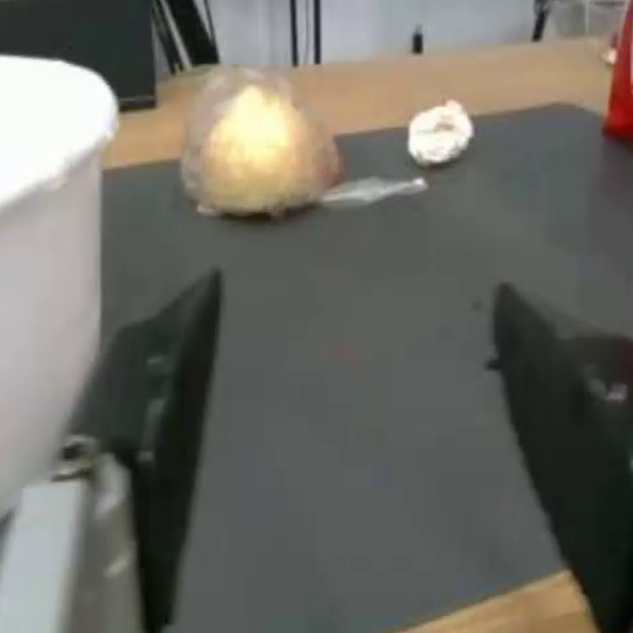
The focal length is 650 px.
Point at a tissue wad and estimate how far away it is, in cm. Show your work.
Location: (441, 132)
Endpoints: (408, 149), (471, 121)
Size in pixels = √((471 - 408)² + (149 - 121)²) = 69 px
Real size ≈ 5.2 cm
Depth = focal length × real size / size in pixels = 650 × 5.2 / 69 = 49.0 cm
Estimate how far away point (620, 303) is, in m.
0.322
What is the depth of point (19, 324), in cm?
19.5
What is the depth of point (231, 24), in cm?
314.8
